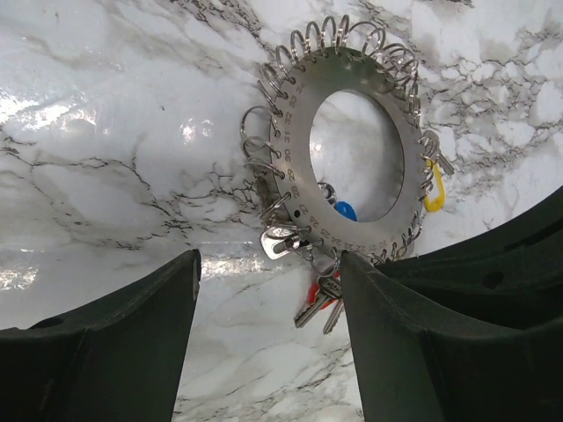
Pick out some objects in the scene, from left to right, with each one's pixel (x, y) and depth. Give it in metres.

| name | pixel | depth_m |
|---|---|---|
| metal ring key holder | [296, 217] | 0.196 |
| red key tag | [314, 288] | 0.239 |
| silver key | [329, 287] | 0.235 |
| silver key | [338, 309] | 0.251 |
| blue key tag | [344, 208] | 0.234 |
| yellow key tag | [436, 204] | 0.295 |
| silver key | [441, 160] | 0.291 |

